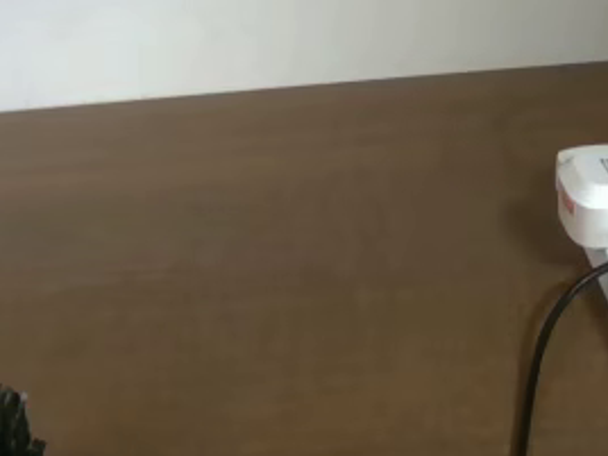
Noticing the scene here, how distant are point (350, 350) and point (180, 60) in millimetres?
345

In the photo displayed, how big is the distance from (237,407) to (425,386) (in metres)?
0.083

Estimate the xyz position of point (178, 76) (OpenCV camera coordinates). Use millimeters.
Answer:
(-103, -127, 619)

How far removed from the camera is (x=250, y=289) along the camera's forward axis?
1.324 ft

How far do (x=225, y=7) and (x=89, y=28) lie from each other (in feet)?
0.362

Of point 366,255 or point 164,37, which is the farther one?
point 164,37

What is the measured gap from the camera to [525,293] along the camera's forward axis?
1.213 ft

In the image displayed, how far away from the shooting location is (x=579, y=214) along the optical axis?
34.9 centimetres

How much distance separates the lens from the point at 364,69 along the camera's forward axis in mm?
611

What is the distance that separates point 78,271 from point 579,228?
0.277 metres

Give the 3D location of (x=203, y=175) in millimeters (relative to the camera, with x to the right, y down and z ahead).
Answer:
(-67, -37, 513)

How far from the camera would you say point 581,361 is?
327 millimetres

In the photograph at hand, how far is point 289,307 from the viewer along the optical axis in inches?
15.22

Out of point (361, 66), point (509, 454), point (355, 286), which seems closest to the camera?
point (509, 454)

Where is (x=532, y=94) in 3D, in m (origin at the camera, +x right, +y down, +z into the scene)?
(0.181, -0.106, 0.562)

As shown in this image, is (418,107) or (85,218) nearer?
(85,218)

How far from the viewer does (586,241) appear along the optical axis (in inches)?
13.85

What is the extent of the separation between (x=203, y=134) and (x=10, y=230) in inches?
6.03

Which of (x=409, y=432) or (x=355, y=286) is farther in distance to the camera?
(x=355, y=286)

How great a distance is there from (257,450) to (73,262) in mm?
187

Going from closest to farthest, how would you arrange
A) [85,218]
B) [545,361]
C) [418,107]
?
[545,361] → [85,218] → [418,107]

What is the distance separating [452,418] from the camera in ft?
1.027

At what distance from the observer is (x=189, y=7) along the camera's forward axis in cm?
58.6
